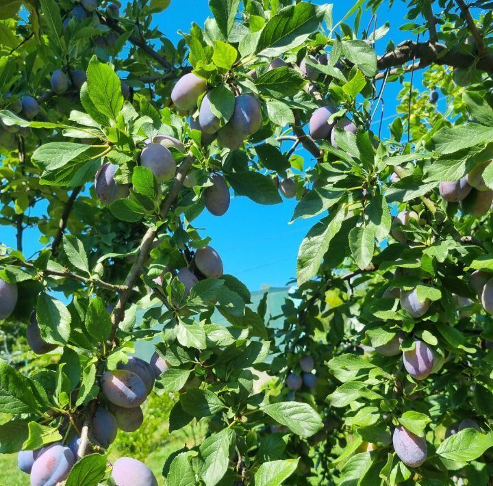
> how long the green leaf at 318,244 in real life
about 80 mm
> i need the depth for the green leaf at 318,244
about 677 mm
